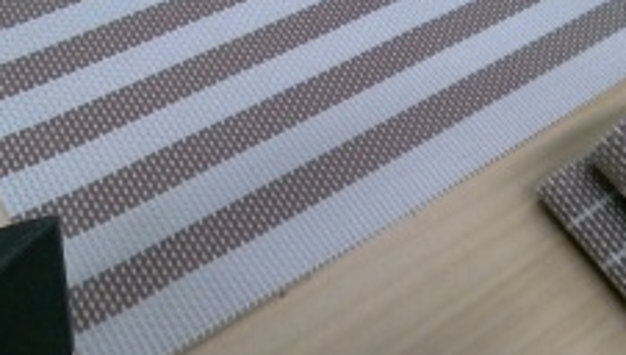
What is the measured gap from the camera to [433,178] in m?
0.164

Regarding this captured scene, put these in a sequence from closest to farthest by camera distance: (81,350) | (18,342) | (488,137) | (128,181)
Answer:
(18,342) < (81,350) < (128,181) < (488,137)

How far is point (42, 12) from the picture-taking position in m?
0.175

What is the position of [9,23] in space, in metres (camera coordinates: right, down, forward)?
(-0.087, -0.044, 0.172)

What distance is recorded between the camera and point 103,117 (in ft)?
0.527

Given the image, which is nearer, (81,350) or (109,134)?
(81,350)

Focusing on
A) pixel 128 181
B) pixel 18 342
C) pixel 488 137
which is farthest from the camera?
pixel 488 137

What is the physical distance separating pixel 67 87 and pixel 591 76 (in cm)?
15.7

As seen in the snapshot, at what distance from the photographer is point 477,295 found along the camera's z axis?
0.150 metres

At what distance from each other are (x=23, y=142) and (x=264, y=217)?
2.56 inches

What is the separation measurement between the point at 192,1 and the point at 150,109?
0.041 metres

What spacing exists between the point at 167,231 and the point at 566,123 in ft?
0.392

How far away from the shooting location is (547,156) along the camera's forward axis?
0.173m

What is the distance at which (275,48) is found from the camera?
0.587ft

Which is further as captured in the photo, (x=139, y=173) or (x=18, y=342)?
(x=139, y=173)

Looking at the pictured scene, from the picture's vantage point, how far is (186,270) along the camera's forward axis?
14.4 cm

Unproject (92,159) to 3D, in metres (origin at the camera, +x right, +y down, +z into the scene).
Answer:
(-0.057, -0.005, 0.155)

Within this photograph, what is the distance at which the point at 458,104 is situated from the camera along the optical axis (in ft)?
0.584

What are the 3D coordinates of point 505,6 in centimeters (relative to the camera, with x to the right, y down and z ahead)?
(6.3, -5.6, 20.0)

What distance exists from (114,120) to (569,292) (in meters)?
0.127

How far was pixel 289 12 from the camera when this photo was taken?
7.34 inches

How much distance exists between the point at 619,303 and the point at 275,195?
9.3 centimetres
